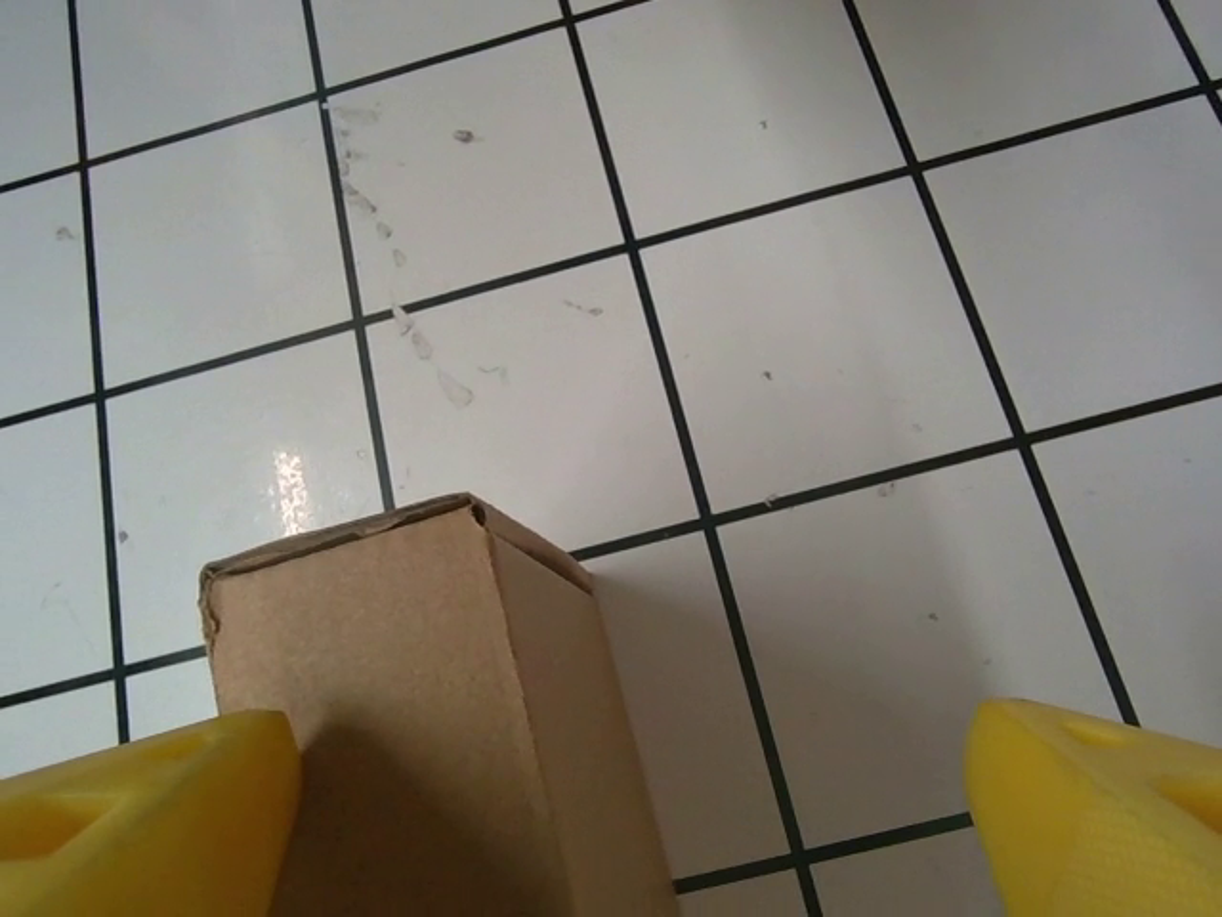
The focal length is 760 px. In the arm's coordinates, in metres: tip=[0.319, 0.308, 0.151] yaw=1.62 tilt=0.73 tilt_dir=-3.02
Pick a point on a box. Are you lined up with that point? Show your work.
Box: at (426, 640)
Spot straight below the gripper: (656, 703)
Offset right in the image ≈ -0.026 m
Offset up in the image ≈ 0.012 m
Image right, in the arm's axes = (cos(yaw), sin(yaw)) = (cos(1.62), sin(1.62)) = (-0.049, 0.999)
Image up, in the arm's axes = (-sin(yaw), cos(yaw)) = (-0.999, -0.049)
Move = offset right * image right + offset up * image up = -0.026 * (-0.049, 0.999) + 0.012 * (-0.999, -0.049) = (-0.011, -0.027) m
New position = tip + move = (0.319, 0.308) + (-0.011, -0.027) = (0.308, 0.281) m
Length of the move = sqrt((-0.011)^2 + (-0.027)^2) = 0.029 m
Lined up (within 0.02 m)? 0.029 >= 0.02, so no
